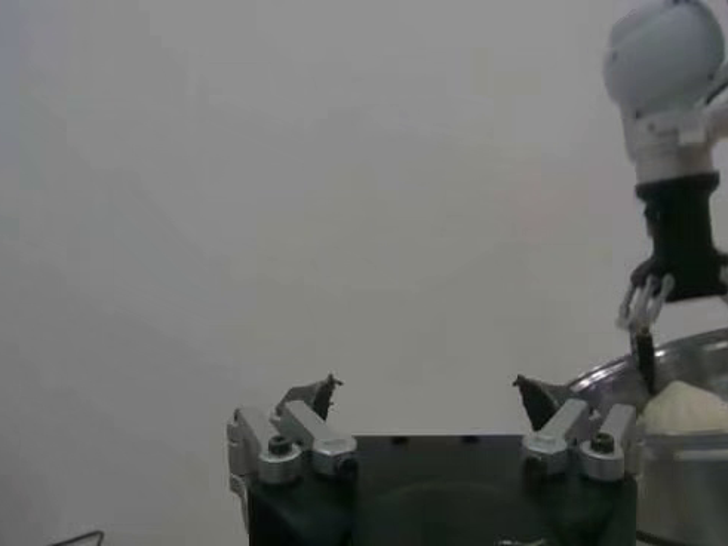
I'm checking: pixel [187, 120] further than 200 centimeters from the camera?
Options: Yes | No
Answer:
No
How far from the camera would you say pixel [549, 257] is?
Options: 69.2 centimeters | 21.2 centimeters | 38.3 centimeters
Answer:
69.2 centimeters
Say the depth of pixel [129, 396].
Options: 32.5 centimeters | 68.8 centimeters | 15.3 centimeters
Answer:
68.8 centimeters
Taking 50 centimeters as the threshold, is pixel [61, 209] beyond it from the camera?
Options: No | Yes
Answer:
Yes
